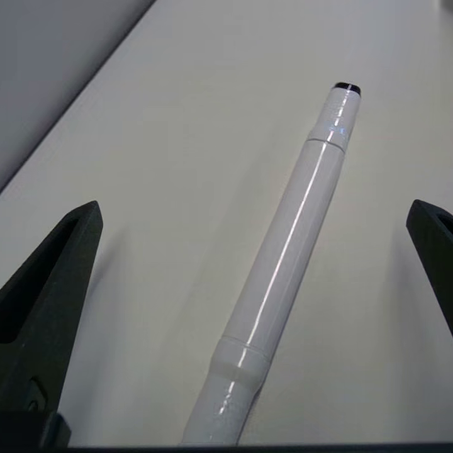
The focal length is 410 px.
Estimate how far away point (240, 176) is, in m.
0.17
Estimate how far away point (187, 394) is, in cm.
12.8
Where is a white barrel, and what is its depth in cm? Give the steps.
Position in the image: (289, 242)
Opposite edges: (255, 258), (303, 276)
Apparent size = √((303 - 255)² + (276 - 258)²) = 51 px
True size ≈ 1.8 cm
Depth = focal length × true size / apparent size = 410 × 1.8 / 51 = 14.5 cm
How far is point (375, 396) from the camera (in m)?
0.12
